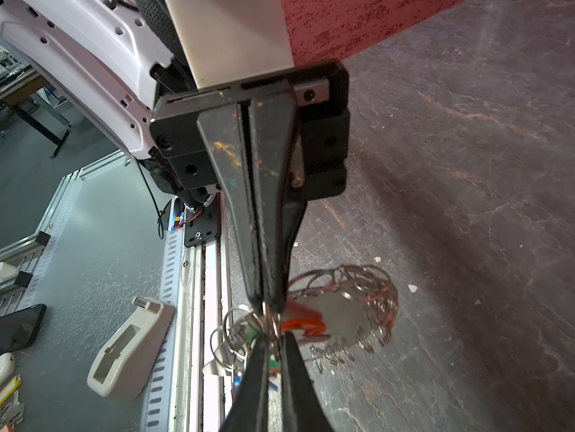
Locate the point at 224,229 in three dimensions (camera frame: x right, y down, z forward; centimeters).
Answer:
(-11.5, 2.1, 42.9)

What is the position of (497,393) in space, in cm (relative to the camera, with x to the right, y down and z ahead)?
(18.7, 14.8, 23.5)

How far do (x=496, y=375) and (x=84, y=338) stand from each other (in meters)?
0.57

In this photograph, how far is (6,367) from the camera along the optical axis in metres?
0.40

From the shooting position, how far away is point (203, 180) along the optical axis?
146mm

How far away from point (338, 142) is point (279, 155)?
0.06 m

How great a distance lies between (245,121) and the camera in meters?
0.11

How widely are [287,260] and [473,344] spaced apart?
25.9 cm

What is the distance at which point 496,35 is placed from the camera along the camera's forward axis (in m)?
0.47

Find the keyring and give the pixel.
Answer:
(371, 290)

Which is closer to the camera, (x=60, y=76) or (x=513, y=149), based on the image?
(x=60, y=76)

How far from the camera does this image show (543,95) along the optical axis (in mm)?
375

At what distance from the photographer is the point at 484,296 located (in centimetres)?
27.4

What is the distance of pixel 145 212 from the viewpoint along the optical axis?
52.1 cm

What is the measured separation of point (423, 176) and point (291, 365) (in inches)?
14.25

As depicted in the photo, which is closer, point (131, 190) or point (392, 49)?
point (392, 49)

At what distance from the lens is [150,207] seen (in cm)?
52.4

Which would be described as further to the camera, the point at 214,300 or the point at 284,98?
the point at 214,300

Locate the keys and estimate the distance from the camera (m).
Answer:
(14, 413), 0.363 m
